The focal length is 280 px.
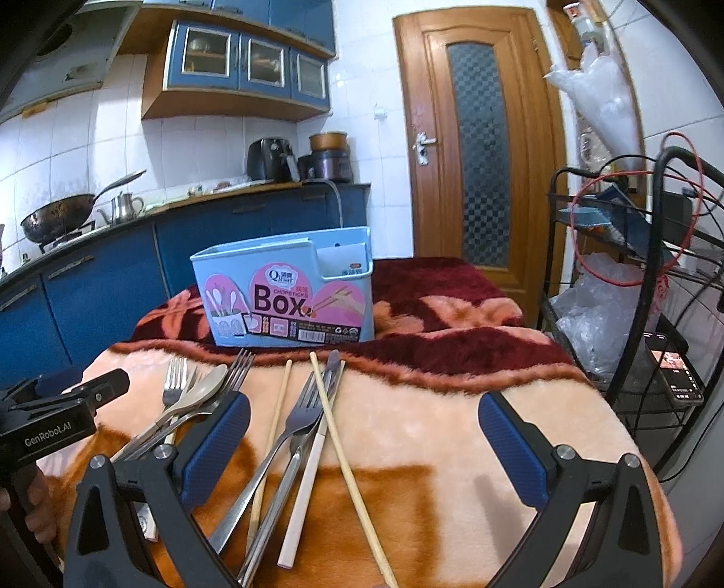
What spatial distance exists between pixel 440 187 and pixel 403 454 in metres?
1.404

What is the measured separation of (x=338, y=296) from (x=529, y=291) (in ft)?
4.597

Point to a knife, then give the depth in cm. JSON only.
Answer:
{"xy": [333, 367], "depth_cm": 22.7}

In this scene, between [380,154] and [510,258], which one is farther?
[380,154]

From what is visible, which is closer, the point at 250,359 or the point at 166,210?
the point at 250,359

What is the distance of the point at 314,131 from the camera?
1539mm

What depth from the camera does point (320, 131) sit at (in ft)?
5.001

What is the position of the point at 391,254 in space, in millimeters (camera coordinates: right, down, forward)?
(175, -365, 1676)

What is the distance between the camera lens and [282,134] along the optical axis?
4.913 ft

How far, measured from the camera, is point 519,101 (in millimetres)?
908

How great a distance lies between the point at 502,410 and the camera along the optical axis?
0.293 ft

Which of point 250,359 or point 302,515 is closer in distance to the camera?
point 302,515

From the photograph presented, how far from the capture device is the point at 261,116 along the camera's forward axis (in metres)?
1.285

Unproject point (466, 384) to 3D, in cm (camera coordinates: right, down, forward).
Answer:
(8.0, 5.4, 19.9)

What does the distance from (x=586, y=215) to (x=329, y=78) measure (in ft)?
5.938

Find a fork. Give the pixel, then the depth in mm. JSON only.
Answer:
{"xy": [299, 416], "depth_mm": 180}

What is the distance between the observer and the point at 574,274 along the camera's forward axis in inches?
41.32

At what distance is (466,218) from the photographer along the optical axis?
130.9cm

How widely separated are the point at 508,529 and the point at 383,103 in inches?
69.96
